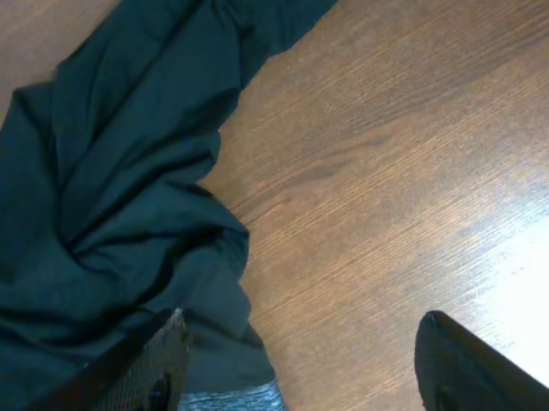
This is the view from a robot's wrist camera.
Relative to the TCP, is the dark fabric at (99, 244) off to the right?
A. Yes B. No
B
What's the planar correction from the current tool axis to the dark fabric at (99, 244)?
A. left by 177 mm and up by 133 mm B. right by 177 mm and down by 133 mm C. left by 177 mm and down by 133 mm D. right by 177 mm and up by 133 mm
C
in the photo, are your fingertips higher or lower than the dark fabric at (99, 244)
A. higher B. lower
B
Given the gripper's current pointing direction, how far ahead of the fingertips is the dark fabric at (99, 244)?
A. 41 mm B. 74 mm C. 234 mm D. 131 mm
C
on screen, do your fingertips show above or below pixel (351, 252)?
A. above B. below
B
